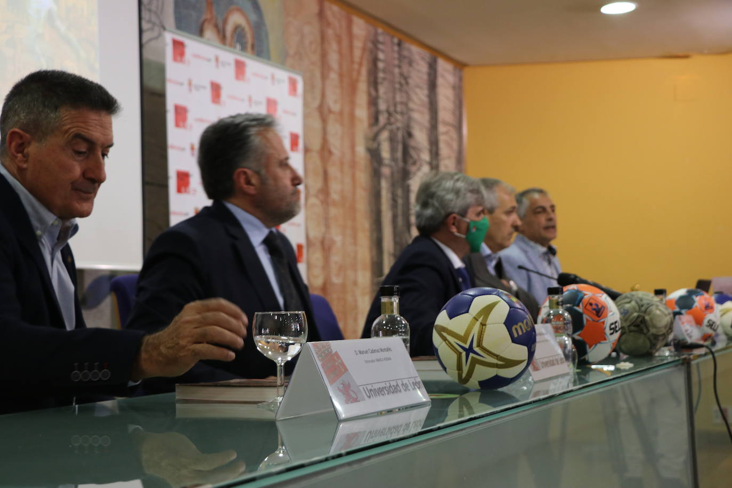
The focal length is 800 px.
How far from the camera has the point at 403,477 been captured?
87 cm

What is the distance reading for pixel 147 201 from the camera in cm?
371

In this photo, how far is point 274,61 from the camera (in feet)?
15.3

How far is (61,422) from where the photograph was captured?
1156 mm

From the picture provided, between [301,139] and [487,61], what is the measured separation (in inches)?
111

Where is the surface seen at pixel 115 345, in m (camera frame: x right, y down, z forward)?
(-0.44, 0.18, 1.41)

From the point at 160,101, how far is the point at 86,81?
75.2 inches

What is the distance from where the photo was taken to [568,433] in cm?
132

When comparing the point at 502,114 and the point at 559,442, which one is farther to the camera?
the point at 502,114

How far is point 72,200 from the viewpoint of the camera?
1866 millimetres

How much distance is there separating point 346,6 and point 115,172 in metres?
2.62

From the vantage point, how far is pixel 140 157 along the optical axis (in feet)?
11.9

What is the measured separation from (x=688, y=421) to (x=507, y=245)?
2.89m

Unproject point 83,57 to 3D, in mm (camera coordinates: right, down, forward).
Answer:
(-1201, -793, 3381)

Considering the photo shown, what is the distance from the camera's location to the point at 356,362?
1.07m

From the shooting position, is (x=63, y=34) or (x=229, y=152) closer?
(x=229, y=152)

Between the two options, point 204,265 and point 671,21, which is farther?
point 671,21

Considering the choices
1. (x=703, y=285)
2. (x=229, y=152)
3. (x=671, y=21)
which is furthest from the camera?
(x=671, y=21)

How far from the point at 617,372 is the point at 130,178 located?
2.53 metres

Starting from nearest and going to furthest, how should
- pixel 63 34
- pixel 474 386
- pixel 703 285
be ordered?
pixel 474 386, pixel 63 34, pixel 703 285

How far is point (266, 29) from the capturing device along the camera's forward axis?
4.62 metres

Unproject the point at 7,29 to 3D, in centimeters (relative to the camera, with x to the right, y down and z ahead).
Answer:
(-139, -83, 309)

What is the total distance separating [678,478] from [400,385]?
103cm
